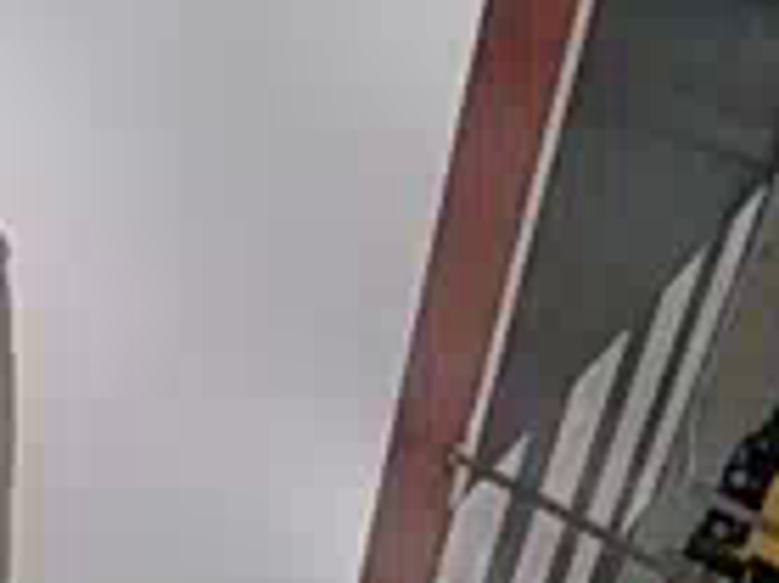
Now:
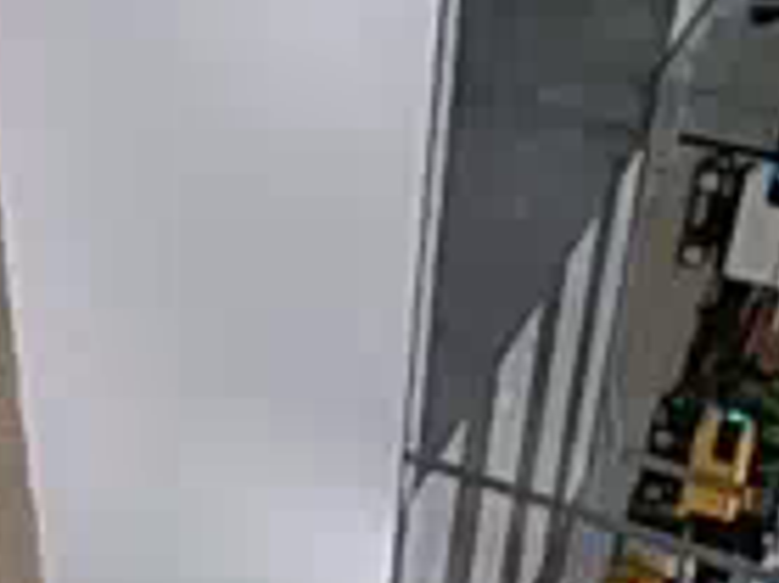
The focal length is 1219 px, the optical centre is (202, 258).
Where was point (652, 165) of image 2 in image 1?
[774, 204]
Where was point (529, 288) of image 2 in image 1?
[624, 306]
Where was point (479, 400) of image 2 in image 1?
[548, 413]
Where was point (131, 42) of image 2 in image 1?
[126, 195]
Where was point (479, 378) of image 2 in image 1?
[551, 391]
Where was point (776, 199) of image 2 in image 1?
out of view
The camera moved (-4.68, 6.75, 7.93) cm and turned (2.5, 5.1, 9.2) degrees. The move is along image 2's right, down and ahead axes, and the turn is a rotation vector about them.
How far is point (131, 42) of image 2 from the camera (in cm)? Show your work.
Match in image 1: (126, 195)
Lens distortion: small
With the camera's turn undone = (126, 195) rotated by (-2.5, -5.1, -9.2) degrees = (12, 270)
Disparity in y = 270 − 42 = 228 px
Pixels from centre = 270 − 258 = 12 px
Depth = (focal length × move down − pixels from centre × move ahead) / disparity = (1219 × 6.75 − 12 × 7.93) / 228 = (8228.25 − 95.16) / 228 = 8133.09 / 228 = 35.7 cm
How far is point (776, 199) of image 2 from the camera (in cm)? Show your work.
Match in image 1: out of view, so can't triangulate
Estimated depth ≈ 734.0 cm
